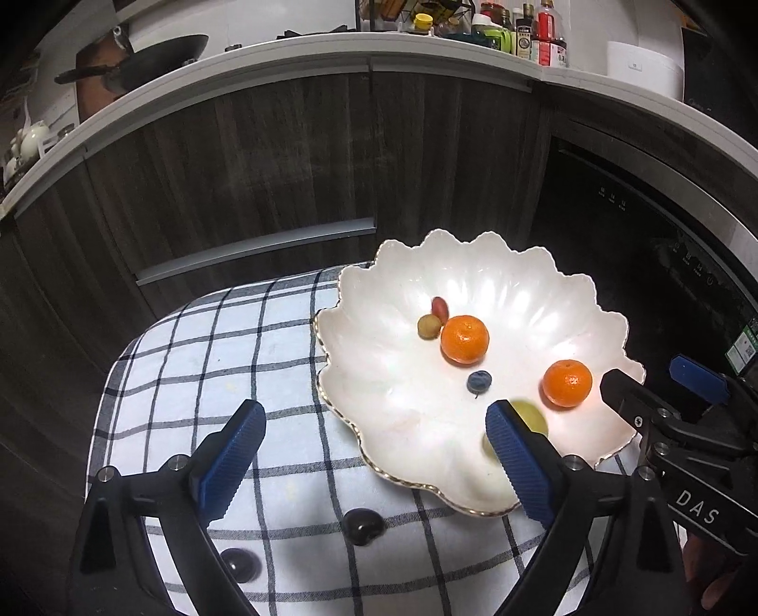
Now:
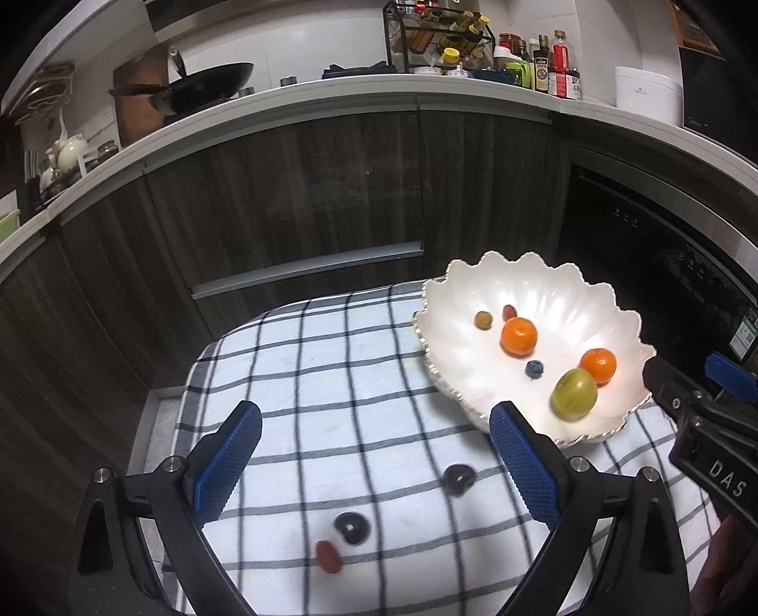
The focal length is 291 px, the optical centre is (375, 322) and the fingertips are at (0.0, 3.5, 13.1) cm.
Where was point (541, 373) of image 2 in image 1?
[488, 388]
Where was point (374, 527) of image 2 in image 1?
[265, 566]
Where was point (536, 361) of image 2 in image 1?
[483, 372]
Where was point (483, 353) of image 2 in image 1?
[417, 359]
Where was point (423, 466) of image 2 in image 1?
[323, 504]
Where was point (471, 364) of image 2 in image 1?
[398, 374]
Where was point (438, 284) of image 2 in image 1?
[363, 271]
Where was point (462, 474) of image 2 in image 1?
[364, 522]
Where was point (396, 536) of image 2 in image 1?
[288, 579]
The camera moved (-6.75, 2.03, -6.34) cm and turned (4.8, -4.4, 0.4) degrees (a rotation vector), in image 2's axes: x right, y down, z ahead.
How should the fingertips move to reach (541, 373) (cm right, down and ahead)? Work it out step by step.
In image 1: (488, 388)
Lens distortion: large, but it mostly cancels out here
Corrected for the turn = (488, 388) rotated by (-4.8, 4.4, -0.4) degrees = (518, 416)
Disparity in y = 416 − 373 = 43 px
Pixels from centre = 416 − 322 = 94 px
Depth = (focal length × move down − pixels from centre × move ahead) ÷ disparity = (291 × 2.03 − 94 × (-6.34)) ÷ 43 = (590.73 − (-595.96)) ÷ 43 = 1186.69 ÷ 43 = 27.6 cm
Right of the camera ≈ 18.0 cm
Down from the camera ≈ 5.5 cm
Offset = (right, down, depth) − fingertips = (18.0, 5.5, 27.6) − (0.0, 3.5, 13.1) = (18.0, 2.0, 14.5) cm
Between the fingers? no
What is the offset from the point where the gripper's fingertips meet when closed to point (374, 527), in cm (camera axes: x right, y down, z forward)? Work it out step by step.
In image 1: (265, 566)
Lens distortion: too large to triangulate
Depth by eye ≈ 19.9 cm
Right of the camera ≈ -0.1 cm
Down from the camera ≈ 17.0 cm
Offset = (right, down, depth) − fingertips = (-0.1, 17.0, 19.9) − (0.0, 3.5, 13.1) = (-0.1, 13.5, 6.8) cm
Between the fingers? no
